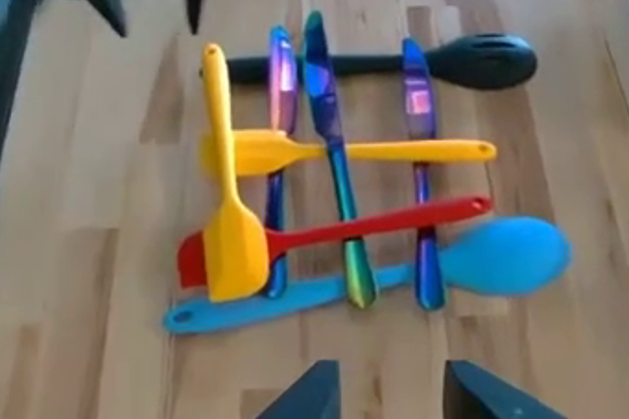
Input: tool tip to the blue spoon at pixel (x=508, y=255), distance please
Measure in cm.
Output: 31.3 cm.
Input: How far is the dark spoon at pixel (x=482, y=63) in front of your fingers, counting only the gripper's forward direction in cm?
Output: 40.0 cm.
Input: Sideways adjustment for the dark spoon at pixel (x=482, y=63) in cm?
Output: Right 9.8 cm.
